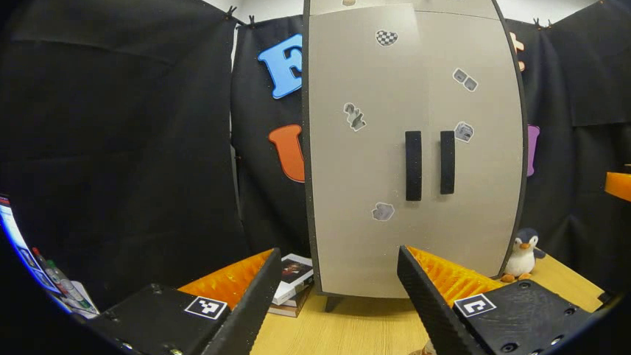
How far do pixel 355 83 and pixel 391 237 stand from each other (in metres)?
0.358

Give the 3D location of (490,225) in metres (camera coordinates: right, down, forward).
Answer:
(0.377, 0.137, 0.408)

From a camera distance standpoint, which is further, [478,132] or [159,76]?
[159,76]

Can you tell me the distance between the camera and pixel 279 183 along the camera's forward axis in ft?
3.547

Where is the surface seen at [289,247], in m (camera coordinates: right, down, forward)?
(-0.135, 0.407, 1.145)

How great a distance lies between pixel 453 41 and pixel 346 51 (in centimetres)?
24.0

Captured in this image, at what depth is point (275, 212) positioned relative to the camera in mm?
1119

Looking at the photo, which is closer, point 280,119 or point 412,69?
point 412,69

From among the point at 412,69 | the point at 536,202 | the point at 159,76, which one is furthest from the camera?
the point at 536,202

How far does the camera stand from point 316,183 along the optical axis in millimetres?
471

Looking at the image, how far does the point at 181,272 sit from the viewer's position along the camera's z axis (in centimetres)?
79.2

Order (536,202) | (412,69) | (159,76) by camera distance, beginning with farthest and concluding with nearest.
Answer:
(536,202) > (159,76) > (412,69)

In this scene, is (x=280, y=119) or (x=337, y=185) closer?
(x=337, y=185)

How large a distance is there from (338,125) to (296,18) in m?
0.896

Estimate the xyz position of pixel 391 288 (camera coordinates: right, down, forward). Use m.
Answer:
(0.166, 0.303, 0.478)

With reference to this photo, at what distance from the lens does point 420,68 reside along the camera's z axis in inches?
14.61

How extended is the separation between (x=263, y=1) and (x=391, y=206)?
1.689m

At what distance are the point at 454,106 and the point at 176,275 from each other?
112.0 cm

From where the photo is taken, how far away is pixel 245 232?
1.182 metres

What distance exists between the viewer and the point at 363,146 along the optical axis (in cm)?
43.1

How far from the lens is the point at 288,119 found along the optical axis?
101.7 cm

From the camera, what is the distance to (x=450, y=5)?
33.4cm

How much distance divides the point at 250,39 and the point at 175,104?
1.856 ft
